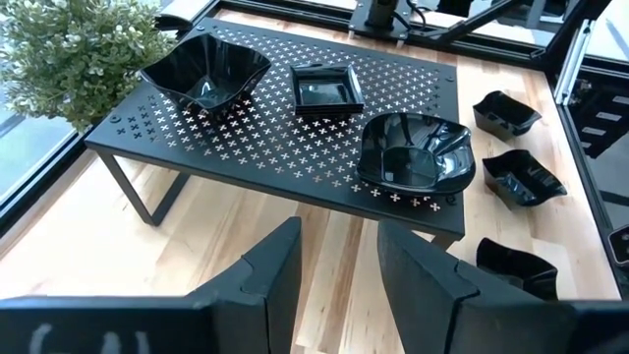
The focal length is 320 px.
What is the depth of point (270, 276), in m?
0.065
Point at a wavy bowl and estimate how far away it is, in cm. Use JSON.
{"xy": [205, 73], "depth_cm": 32.5}
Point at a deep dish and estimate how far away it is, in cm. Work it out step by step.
Pixel: (416, 152)
Edges: (361, 146), (474, 164)
Apparent size = sqrt((474 - 361)^2 + (164 - 146)^2) = 114 px
Actual size: about 8.7 cm
Distance = focal length * actual size / apparent size = 320 * 8.7 / 114 = 24.4 cm
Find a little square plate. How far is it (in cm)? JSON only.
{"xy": [327, 88], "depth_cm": 31.0}
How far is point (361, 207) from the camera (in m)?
0.248
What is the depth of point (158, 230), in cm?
38.7
